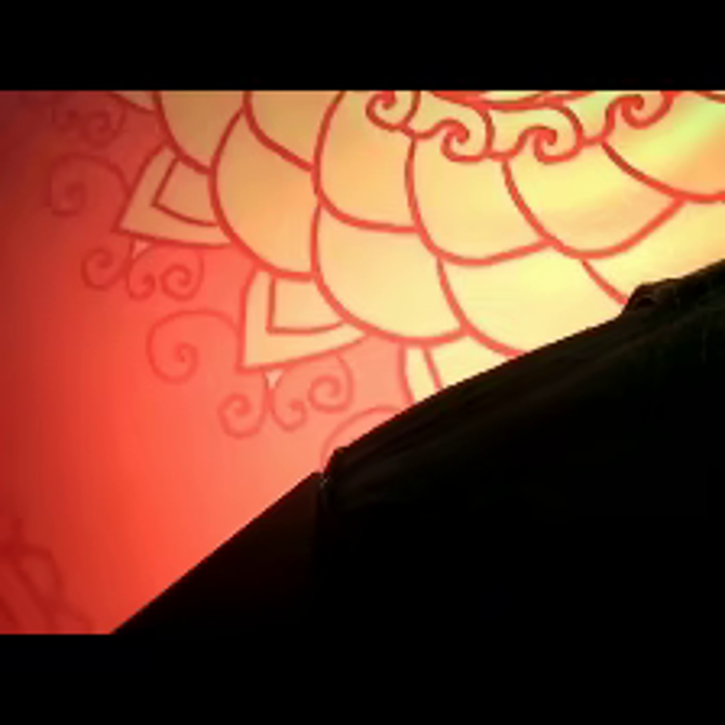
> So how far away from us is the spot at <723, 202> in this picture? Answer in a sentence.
The depth of the spot at <723, 202> is 31.9cm.
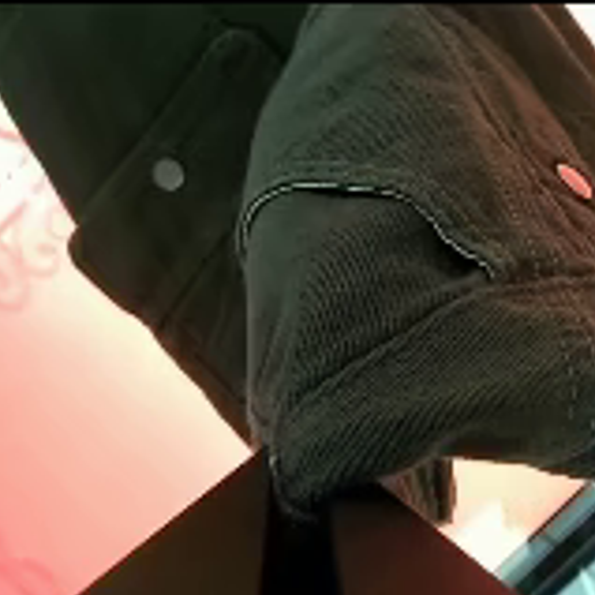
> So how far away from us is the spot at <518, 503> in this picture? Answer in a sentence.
The depth of the spot at <518, 503> is 45.1cm.
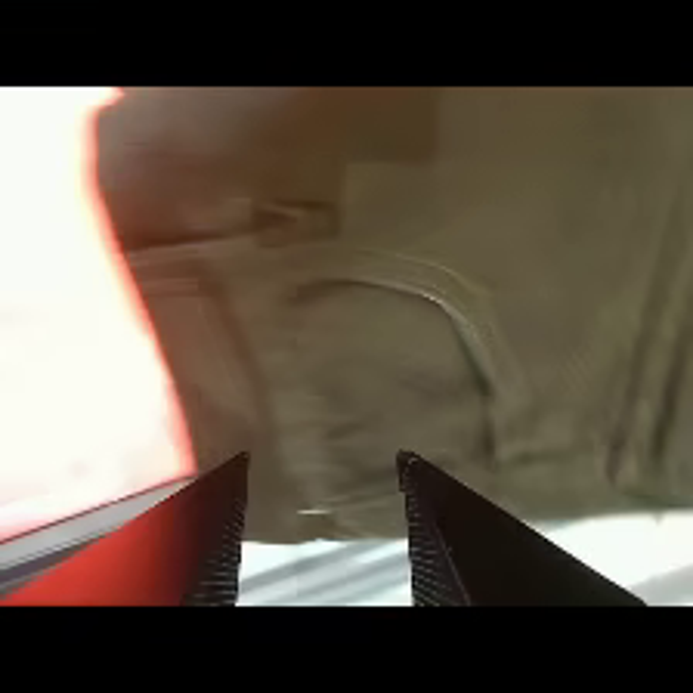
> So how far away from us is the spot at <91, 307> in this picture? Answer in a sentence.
The depth of the spot at <91, 307> is 26.8cm.
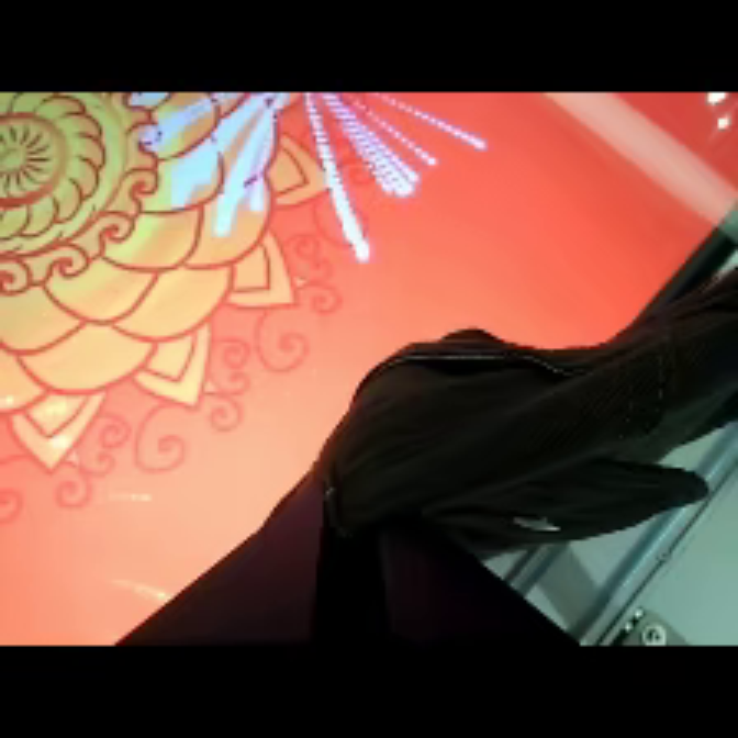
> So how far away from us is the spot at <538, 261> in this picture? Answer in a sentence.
The depth of the spot at <538, 261> is 61.4cm.
